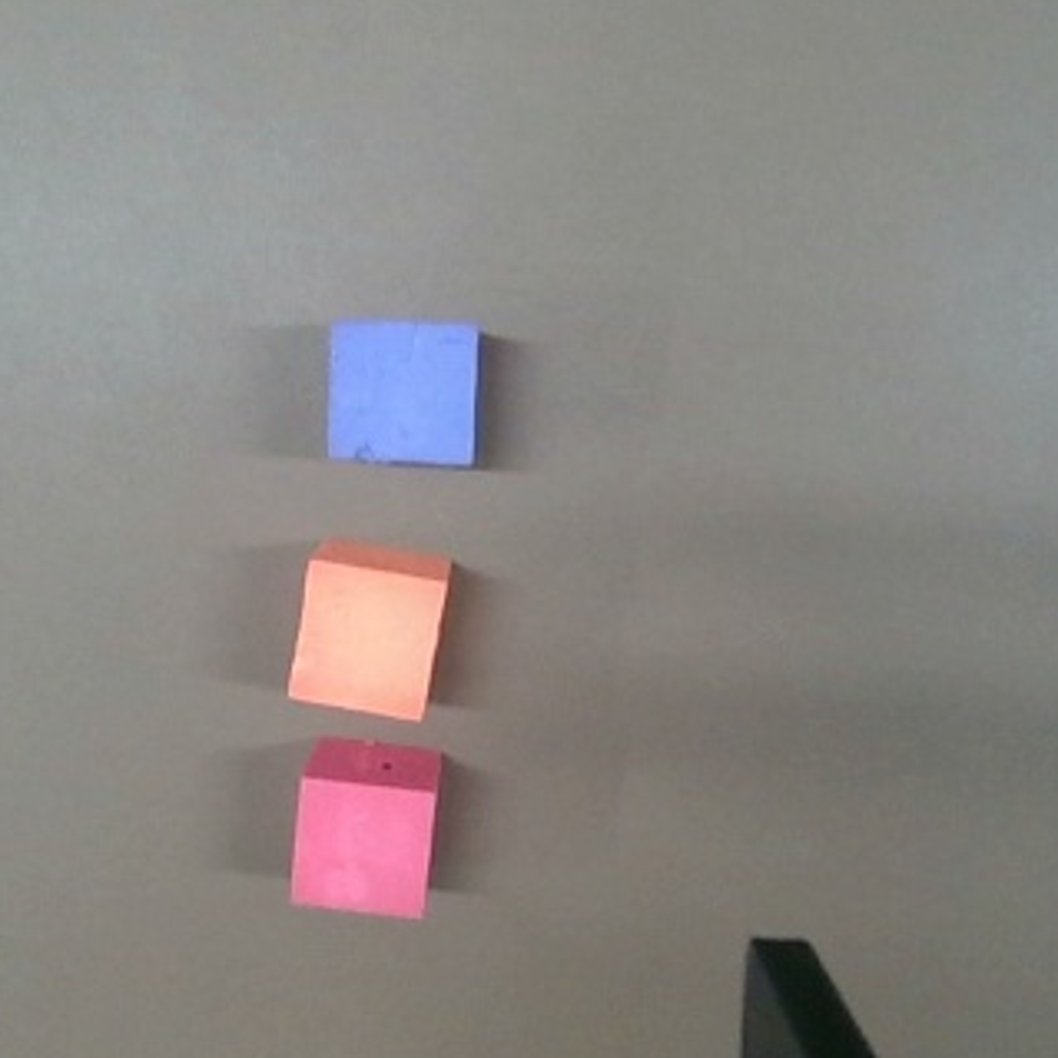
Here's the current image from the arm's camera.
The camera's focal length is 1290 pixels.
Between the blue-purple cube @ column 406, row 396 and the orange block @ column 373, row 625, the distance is 3.9 inches.
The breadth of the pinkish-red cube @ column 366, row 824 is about 2.4 inches.
